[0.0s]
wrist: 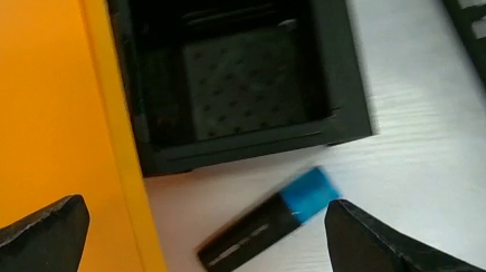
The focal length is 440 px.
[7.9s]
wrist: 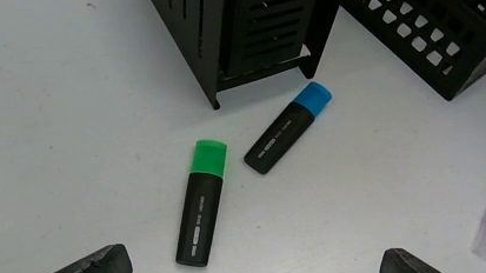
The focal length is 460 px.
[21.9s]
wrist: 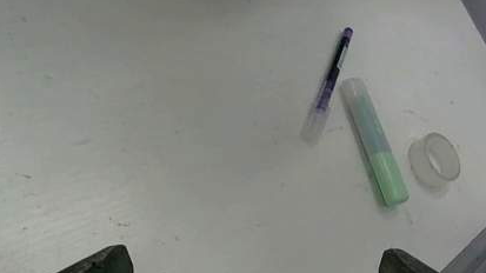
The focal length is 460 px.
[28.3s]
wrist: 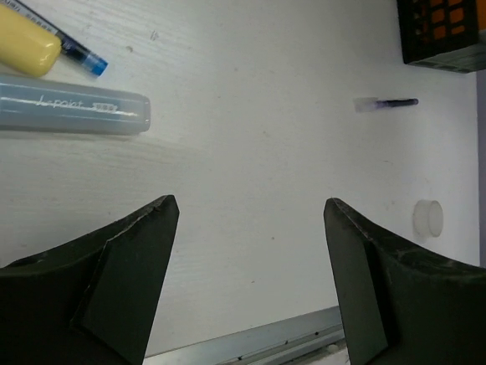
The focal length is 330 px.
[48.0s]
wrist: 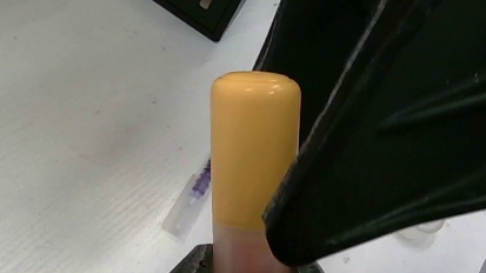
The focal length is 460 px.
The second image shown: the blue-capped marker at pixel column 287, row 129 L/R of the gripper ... right
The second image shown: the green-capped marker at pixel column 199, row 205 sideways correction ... 5.0 centimeters to the left
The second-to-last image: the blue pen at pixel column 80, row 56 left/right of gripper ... left
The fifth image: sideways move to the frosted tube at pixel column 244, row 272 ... 0.2 centimeters to the left
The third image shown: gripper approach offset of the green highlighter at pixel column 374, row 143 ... 21.0 centimeters
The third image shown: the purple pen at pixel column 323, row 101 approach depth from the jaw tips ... 22.9 centimeters
